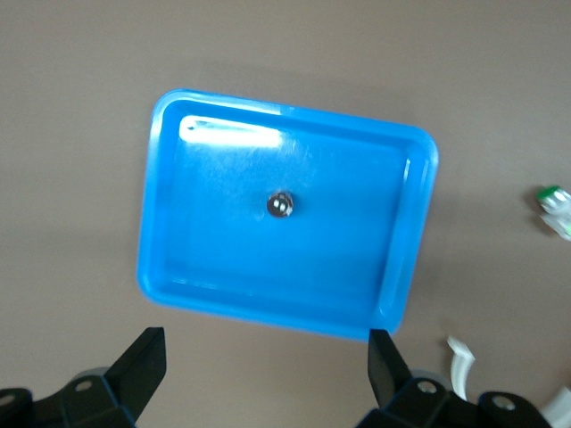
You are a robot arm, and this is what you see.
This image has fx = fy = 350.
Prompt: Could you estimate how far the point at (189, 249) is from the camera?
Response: I'd say 0.451 m.

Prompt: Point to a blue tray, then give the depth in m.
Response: (401, 267), 0.419 m

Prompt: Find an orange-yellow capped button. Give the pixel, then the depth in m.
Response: I can't see the orange-yellow capped button here.

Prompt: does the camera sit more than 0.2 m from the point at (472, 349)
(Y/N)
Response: Y.

